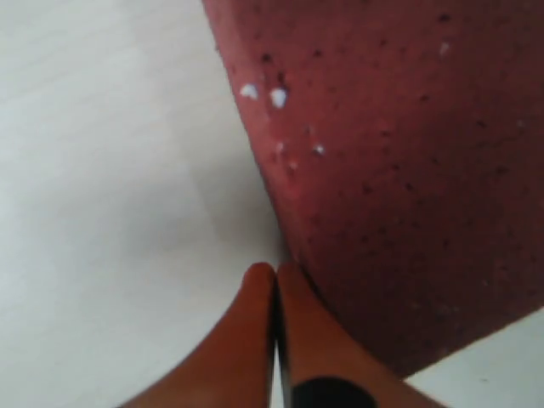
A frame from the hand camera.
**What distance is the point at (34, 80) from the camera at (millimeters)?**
about 111 mm

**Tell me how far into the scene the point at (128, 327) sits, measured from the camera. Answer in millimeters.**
about 135 mm

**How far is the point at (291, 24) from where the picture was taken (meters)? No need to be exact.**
about 0.08 m

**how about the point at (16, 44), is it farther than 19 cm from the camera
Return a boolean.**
false

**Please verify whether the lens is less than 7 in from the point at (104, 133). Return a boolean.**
true

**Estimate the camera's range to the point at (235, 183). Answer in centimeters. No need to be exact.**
about 13 cm

